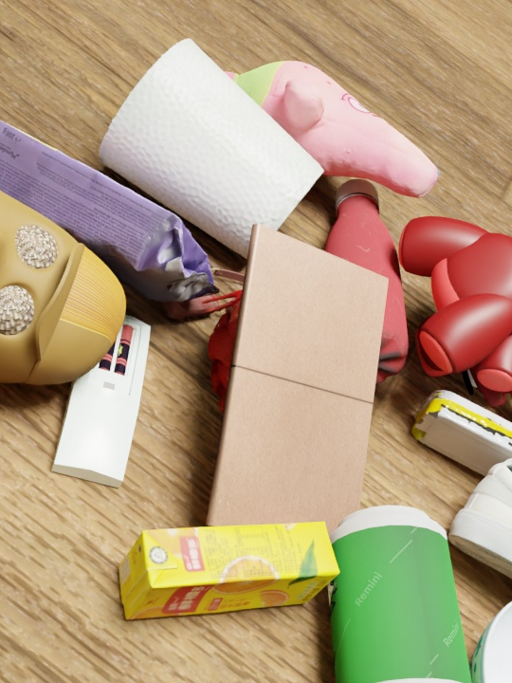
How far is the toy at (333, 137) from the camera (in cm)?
83.4
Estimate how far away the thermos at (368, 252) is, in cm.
80.1
